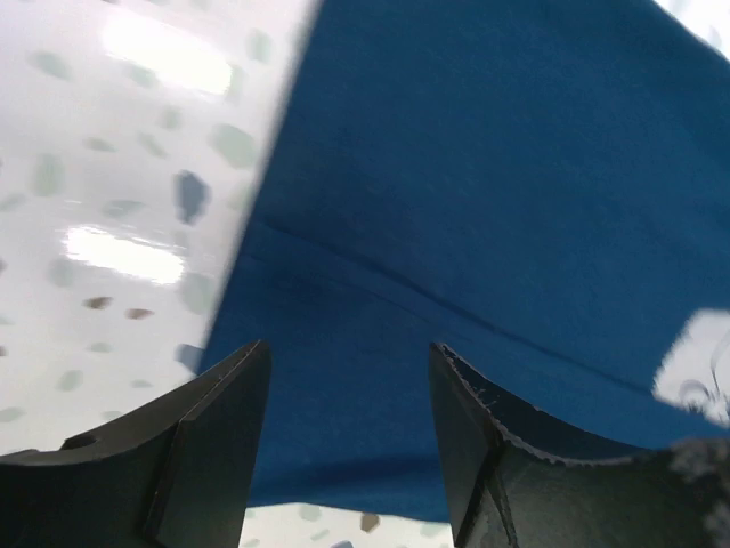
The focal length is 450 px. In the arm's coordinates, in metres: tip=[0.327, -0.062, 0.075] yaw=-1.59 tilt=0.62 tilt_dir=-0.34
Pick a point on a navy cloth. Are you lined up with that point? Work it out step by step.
Navy cloth: at (497, 182)
Where the gripper would land if it went straight down: (323, 295)
Offset right in the picture ≈ 0.085 m
Offset up in the picture ≈ 0.052 m
Picture right, in the arm's axes = (cos(yaw), sin(yaw)) = (cos(-1.59), sin(-1.59)) = (-0.019, -1.000)
Picture up, in the arm's axes = (-sin(yaw), cos(yaw)) = (1.000, -0.019)
Move = offset right × picture right + offset up × picture up = 0.085 × (-0.019, -1.000) + 0.052 × (1.000, -0.019) = (0.050, -0.086) m
New position = tip + move = (0.327, -0.062) + (0.050, -0.086) = (0.377, -0.148) m
Length of the move = √(0.050² + (-0.086)²) = 0.099 m
Lined up (within 0.02 m)? 0.099 ≥ 0.02, so no
